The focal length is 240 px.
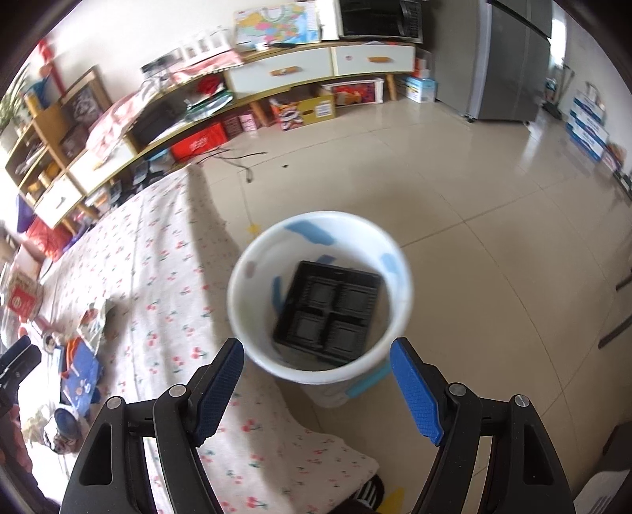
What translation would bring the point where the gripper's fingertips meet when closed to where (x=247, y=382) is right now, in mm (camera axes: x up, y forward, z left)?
(-62, 80, 68)

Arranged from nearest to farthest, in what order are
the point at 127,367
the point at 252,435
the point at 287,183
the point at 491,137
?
the point at 252,435, the point at 127,367, the point at 287,183, the point at 491,137

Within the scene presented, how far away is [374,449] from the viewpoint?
38.7 centimetres

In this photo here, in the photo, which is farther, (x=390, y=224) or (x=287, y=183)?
(x=287, y=183)

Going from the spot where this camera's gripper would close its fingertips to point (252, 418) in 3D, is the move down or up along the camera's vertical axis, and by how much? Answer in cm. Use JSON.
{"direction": "down", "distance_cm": 8.4}

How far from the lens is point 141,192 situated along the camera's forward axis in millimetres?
360

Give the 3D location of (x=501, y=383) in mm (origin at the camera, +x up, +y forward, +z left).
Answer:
(-240, 401, -420)

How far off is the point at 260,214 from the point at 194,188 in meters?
0.36

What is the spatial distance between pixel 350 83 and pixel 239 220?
0.94m

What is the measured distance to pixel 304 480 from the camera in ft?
0.59

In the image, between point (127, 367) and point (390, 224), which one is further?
point (390, 224)

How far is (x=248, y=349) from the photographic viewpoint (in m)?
0.21

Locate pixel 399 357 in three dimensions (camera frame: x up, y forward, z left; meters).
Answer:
(-0.036, 0.101, -0.037)

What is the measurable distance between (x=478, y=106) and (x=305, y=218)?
1298 millimetres

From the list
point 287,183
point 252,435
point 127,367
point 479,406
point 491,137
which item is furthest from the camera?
point 491,137

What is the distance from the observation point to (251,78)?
75.6cm

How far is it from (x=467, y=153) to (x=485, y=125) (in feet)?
1.57

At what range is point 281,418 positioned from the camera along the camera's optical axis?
0.27 meters

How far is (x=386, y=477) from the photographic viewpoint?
350mm

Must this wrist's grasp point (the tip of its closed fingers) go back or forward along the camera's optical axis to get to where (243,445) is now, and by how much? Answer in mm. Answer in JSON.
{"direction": "forward", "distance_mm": 32}

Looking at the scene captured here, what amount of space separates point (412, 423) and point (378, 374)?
0.592 feet

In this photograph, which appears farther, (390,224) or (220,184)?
(220,184)

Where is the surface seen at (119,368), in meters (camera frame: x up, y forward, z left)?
(-0.106, 0.200, 0.233)

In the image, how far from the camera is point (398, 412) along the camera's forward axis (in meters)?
0.42

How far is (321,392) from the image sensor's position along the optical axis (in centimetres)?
34.6

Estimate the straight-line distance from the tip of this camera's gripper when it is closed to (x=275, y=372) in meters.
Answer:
0.09

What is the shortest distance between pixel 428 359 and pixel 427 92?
1433mm
